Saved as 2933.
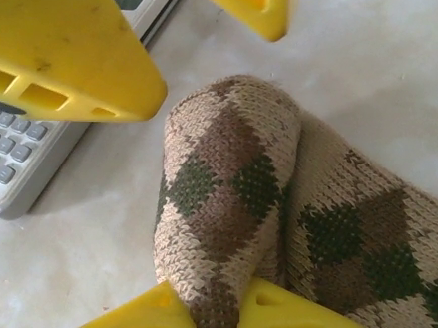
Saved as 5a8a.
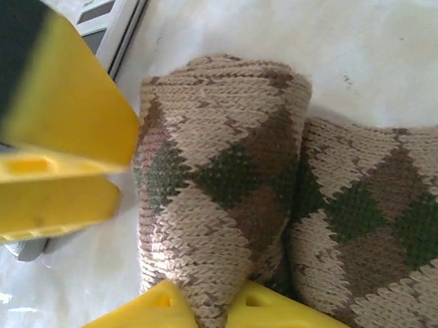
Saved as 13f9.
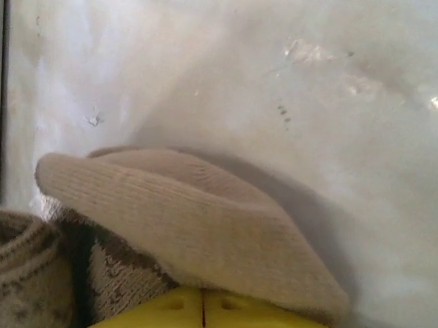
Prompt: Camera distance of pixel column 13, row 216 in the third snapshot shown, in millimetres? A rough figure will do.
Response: ~93 mm

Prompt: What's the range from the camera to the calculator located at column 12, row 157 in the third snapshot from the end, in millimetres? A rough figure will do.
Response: ~168 mm

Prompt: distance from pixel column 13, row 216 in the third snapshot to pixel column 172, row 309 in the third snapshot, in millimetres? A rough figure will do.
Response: ~46 mm

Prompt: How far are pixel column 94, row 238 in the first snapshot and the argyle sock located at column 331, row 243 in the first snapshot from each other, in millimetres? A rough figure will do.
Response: ~89 mm

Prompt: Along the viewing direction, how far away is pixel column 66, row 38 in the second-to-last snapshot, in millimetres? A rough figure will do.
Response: ~87 mm

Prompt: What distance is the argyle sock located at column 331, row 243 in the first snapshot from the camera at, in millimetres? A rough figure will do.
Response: ~104 mm

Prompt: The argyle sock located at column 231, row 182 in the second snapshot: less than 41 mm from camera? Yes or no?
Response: no

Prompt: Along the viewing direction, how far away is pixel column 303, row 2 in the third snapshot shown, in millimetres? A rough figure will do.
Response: ~81 mm

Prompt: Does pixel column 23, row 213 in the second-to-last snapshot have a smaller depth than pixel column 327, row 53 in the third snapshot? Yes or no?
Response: no

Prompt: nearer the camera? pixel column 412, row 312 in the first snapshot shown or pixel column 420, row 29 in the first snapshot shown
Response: pixel column 412, row 312 in the first snapshot shown

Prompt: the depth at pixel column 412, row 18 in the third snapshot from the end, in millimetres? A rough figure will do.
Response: ~145 mm

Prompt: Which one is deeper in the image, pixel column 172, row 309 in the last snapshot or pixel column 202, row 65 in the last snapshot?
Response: pixel column 202, row 65 in the last snapshot

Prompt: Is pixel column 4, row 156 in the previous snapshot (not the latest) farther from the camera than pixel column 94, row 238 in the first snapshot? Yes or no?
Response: no

